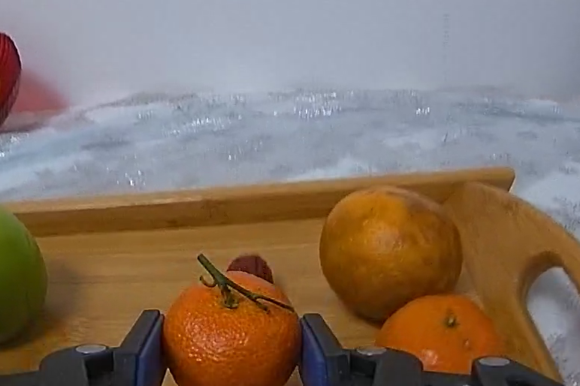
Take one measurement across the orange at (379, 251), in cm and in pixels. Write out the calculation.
Real size ≈ 5.1 cm
Edge pixels: (324, 275), (452, 220)
Size in pixels = √((452 - 324)² + (275 - 220)²) = 139 px
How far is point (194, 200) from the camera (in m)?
0.282
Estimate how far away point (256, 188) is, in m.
0.284
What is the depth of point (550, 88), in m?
0.609
